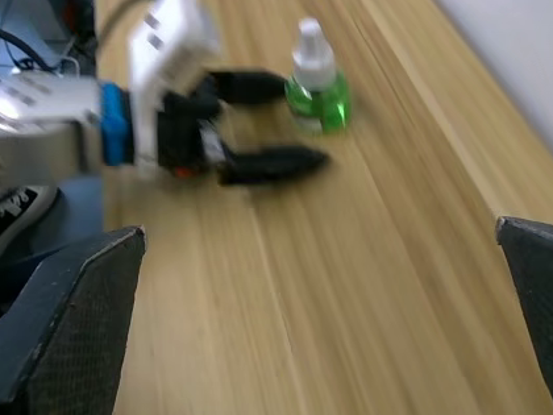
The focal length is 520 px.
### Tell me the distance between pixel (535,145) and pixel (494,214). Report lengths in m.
around 0.061 meters

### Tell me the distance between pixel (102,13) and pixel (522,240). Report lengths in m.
around 0.461 meters

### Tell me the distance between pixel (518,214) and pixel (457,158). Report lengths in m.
around 0.050 meters

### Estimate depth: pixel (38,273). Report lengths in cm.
around 7.6 centimeters

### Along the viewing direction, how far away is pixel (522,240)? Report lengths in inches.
around 3.7 inches

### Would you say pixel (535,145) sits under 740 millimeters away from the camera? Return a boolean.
true

